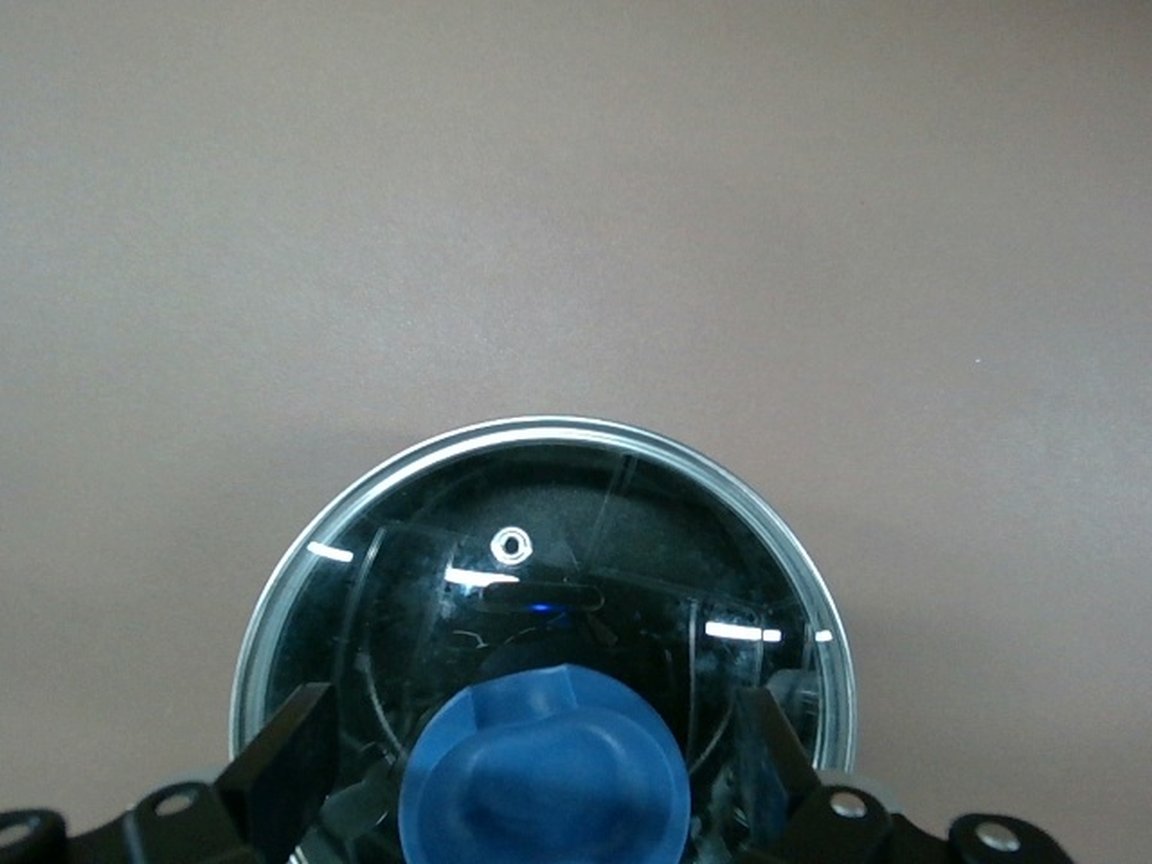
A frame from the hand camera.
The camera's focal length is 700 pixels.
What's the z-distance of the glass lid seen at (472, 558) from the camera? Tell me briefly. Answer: I'd say 7.8 inches.
